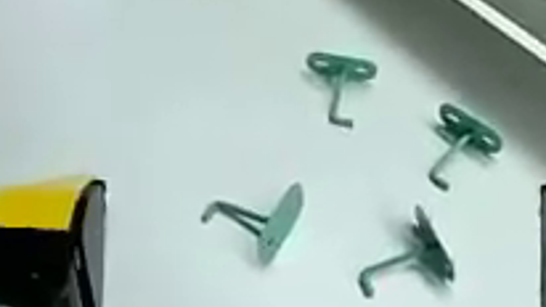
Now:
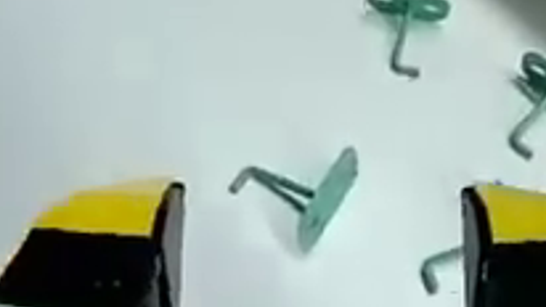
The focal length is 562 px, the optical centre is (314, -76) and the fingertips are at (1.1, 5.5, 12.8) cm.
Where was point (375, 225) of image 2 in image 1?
[319, 244]
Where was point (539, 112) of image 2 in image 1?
[454, 152]
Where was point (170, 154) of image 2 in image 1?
[147, 191]
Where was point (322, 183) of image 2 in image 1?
[274, 212]
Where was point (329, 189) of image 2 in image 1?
[281, 216]
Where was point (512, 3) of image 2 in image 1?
[432, 63]
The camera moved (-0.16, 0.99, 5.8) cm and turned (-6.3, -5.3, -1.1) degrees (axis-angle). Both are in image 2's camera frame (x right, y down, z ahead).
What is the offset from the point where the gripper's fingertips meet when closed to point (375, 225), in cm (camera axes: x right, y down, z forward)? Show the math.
Same point in image 1: (319, 244)
Lens distortion: too large to triangulate
Depth ≈ 20.1 cm
Right of the camera ≈ 2.4 cm
Down from the camera ≈ 12.1 cm
Offset = (right, down, depth) - fingertips = (2.4, 12.1, 20.1) - (1.1, 5.5, 12.8) = (1.3, 6.6, 7.3) cm
Would closing now pinch that exact spot? no
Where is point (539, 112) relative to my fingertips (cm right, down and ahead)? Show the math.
Same point in image 1: (454, 152)
Lens distortion: too large to triangulate
Depth ≈ 24.1 cm
Right of the camera ≈ 10.7 cm
Down from the camera ≈ 9.0 cm
Offset = (right, down, depth) - fingertips = (10.7, 9.0, 24.1) - (1.1, 5.5, 12.8) = (9.6, 3.5, 11.3) cm
Would closing now pinch that exact spot? no
